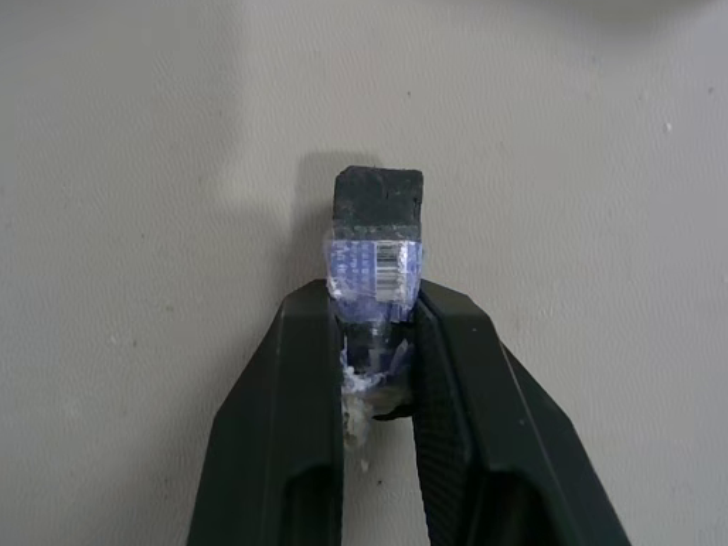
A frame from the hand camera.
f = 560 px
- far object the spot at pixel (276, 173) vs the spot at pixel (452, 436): The spot at pixel (276, 173).
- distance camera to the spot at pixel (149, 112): 0.108m.
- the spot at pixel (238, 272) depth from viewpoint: 0.106m.
